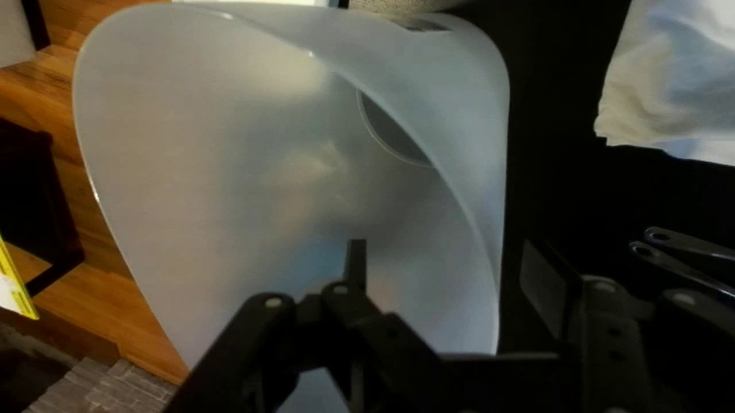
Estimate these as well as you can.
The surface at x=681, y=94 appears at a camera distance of 35 cm.
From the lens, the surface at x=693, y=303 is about 11 cm away.
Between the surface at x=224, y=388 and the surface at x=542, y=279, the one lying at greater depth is the surface at x=542, y=279.
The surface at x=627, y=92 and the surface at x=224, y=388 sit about 42 cm from each other.
